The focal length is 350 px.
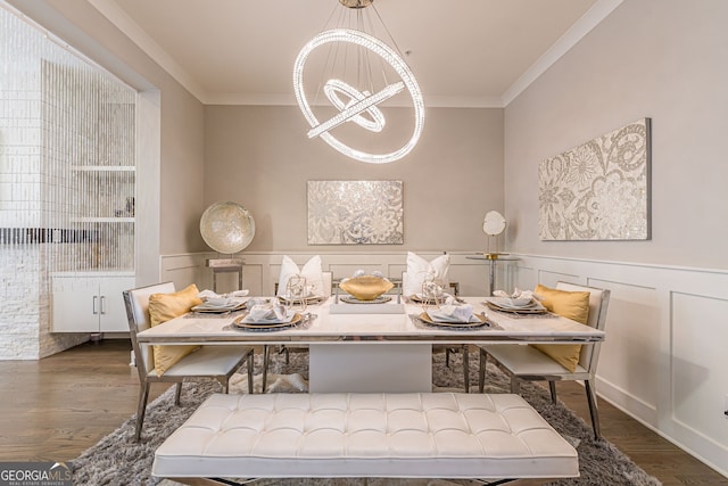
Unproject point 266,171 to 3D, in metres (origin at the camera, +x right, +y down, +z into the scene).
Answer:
(-1.20, -0.89, 4.38)

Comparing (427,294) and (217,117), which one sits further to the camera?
(217,117)

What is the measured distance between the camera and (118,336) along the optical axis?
13.3 ft

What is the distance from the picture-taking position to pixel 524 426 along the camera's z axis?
4.44ft

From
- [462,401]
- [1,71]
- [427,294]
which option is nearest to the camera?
[462,401]

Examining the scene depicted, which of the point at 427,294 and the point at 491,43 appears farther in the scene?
the point at 491,43

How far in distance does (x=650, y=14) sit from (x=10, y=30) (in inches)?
164

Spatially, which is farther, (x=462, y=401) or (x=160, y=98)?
(x=160, y=98)

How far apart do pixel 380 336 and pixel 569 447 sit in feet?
2.53

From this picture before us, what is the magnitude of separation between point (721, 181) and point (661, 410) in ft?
4.39

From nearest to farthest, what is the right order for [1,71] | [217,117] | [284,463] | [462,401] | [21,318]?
[284,463] < [462,401] < [1,71] < [21,318] < [217,117]

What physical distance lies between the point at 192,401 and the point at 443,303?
6.15ft

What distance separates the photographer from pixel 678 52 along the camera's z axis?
199 cm

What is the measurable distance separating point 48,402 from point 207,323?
71.6 inches

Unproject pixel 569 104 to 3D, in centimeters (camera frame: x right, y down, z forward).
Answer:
(176, -119, 304)

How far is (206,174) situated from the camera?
4.37 metres

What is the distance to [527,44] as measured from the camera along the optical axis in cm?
319

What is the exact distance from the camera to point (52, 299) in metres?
3.49

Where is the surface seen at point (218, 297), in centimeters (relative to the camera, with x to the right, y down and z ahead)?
(-85, 32, 208)

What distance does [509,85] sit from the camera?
4.05 meters

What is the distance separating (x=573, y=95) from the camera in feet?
9.77

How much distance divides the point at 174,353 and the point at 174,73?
9.68 ft

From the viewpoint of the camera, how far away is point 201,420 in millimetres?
1393
